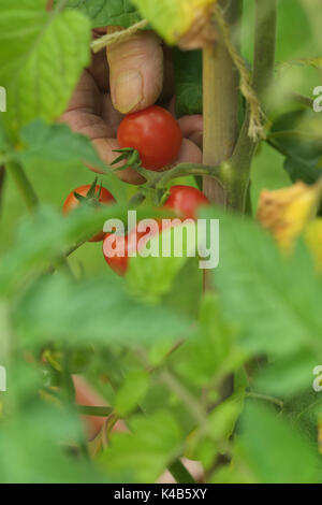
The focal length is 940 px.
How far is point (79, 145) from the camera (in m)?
0.274
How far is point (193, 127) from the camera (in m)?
0.427
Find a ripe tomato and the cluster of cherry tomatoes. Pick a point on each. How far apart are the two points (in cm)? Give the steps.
Ripe tomato: pixel (151, 136), depth ≈ 38.8 cm
Cluster of cherry tomatoes: pixel (154, 157), depth ≈ 39.9 cm
Offset across the image ≈ 0.7 cm
Depth offset = 39.9 - 38.8 = 1.1 cm
Distance = √(offset across the image² + depth offset²) = √(0.7² + 1.1²) = 1.3 cm
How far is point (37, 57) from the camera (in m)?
0.291
